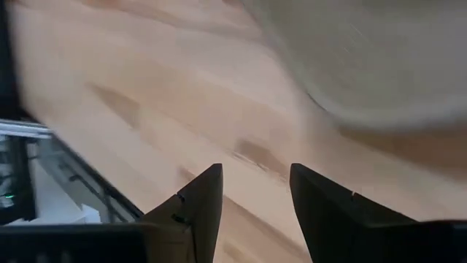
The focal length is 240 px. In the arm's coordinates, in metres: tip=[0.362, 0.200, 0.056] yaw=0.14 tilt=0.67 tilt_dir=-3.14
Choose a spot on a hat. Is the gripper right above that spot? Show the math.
Hat: pixel (379, 58)
Where the gripper would land: (306, 143)
Offset right in the image ≈ 0.033 m
Offset up in the image ≈ 0.051 m
Image right, in the arm's axes = (cos(yaw), sin(yaw)) = (cos(0.14), sin(0.14)) = (0.990, 0.140)
Image up, in the arm's axes = (-sin(yaw), cos(yaw)) = (-0.140, 0.990)
Move = offset right * image right + offset up * image up = 0.033 * (0.990, 0.140) + 0.051 * (-0.140, 0.990) = (0.026, 0.055) m
New position = tip + move = (0.362, 0.200) + (0.026, 0.055) = (0.388, 0.255) m
Length of the move = sqrt(0.026^2 + 0.055^2) = 0.061 m
Lined up (within 0.02 m)? 0.061 >= 0.02, so no
